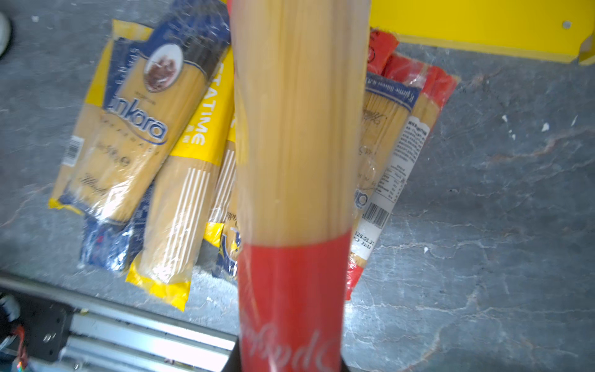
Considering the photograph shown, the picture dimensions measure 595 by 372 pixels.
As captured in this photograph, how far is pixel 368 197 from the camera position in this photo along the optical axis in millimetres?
231

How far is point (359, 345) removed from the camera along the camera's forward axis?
10.26 inches

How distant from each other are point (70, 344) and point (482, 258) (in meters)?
0.563

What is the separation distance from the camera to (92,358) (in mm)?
289

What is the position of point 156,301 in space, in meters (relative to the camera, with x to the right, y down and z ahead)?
(-0.178, 0.151, 0.290)

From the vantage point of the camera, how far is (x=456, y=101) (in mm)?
272

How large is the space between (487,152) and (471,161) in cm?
2.1

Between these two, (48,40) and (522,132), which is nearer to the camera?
(522,132)

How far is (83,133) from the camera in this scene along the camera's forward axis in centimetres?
28.7

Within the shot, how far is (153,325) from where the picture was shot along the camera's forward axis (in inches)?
11.29

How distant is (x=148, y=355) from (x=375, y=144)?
1.266ft

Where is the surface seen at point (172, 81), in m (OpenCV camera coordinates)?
(-0.121, -0.106, 0.225)

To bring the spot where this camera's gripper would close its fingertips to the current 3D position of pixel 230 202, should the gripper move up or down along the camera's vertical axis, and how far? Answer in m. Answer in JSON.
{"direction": "up", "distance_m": 0.031}

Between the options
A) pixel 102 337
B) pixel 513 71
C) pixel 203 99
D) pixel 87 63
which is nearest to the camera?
pixel 203 99

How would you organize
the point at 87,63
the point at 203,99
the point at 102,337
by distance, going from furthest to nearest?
the point at 87,63
the point at 102,337
the point at 203,99

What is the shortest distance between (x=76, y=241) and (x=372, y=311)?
42.9 centimetres

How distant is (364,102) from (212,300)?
0.982 feet

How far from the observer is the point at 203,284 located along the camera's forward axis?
11.22 inches

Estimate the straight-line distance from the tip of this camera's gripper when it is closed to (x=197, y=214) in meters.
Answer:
0.171

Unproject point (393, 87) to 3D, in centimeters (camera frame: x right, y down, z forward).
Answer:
(11.4, -9.7, 21.8)

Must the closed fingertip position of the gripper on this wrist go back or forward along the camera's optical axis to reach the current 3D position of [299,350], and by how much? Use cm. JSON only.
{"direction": "back", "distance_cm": 4.0}

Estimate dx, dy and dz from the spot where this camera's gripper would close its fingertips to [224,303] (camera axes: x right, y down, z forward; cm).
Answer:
(-8.0, 9.7, 18.6)

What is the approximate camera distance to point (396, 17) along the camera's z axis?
0.278 metres

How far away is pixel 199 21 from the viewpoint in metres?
0.228

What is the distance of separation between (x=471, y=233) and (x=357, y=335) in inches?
7.32

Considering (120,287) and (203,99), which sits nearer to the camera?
(203,99)

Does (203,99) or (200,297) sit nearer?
(203,99)
